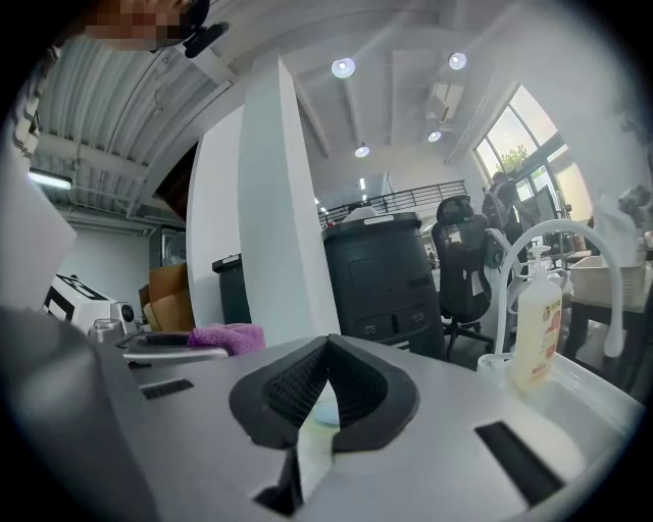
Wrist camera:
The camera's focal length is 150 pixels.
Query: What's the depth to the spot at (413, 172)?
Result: 496.4 cm.
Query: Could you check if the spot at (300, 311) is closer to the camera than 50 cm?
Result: Yes.
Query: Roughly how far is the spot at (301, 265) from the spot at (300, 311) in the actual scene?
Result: 12.1 cm.
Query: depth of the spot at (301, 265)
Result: 39.5 cm.
